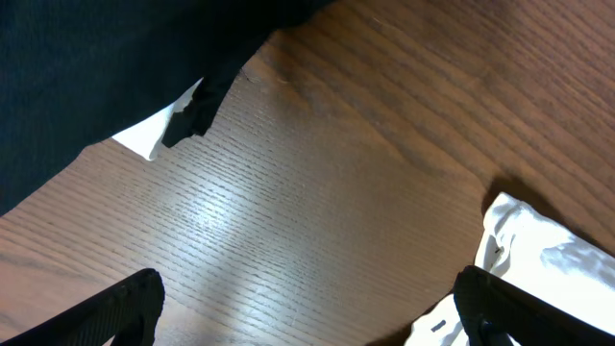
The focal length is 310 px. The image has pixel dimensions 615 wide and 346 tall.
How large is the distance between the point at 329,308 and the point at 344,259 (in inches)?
1.81

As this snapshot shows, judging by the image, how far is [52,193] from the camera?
0.213 metres

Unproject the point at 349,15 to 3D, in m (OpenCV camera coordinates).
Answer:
(0.024, -0.097, 0.191)

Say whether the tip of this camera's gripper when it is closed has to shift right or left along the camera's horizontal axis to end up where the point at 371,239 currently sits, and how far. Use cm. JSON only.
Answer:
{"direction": "right", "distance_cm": 4.7}

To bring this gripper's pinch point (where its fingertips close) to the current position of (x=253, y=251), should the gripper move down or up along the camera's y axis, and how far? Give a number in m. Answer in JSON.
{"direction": "down", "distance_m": 0.024}

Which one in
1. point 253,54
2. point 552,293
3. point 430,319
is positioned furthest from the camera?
point 430,319

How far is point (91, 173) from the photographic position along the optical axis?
0.211 m

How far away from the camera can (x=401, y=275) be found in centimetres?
24.3

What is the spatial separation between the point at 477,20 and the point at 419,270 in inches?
7.08

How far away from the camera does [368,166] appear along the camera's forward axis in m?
0.218

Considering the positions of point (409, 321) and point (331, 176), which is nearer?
point (331, 176)

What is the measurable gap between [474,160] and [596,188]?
3.94 inches

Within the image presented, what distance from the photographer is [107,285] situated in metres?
0.234

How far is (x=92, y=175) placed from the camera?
0.211 meters

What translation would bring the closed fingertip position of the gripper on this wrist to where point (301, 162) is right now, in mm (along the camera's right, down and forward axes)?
(-5, -41, 120)

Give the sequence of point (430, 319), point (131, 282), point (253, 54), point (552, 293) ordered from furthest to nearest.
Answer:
point (430, 319), point (552, 293), point (253, 54), point (131, 282)

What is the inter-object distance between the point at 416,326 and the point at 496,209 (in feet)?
0.378

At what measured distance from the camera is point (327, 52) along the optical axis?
0.645ft

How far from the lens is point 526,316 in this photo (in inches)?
2.66

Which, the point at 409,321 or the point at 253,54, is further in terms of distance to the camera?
the point at 409,321

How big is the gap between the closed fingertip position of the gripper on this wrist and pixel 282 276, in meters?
0.151

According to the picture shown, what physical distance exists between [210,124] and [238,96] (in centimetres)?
2.6

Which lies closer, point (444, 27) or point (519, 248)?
point (444, 27)

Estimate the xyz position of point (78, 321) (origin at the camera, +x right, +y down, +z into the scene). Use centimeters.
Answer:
(-4.6, 2.9, 6.1)

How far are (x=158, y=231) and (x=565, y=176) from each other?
30.0 cm

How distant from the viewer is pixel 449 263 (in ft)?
0.795

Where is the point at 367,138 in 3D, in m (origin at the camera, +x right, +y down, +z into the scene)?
(0.039, -0.024, 0.213)
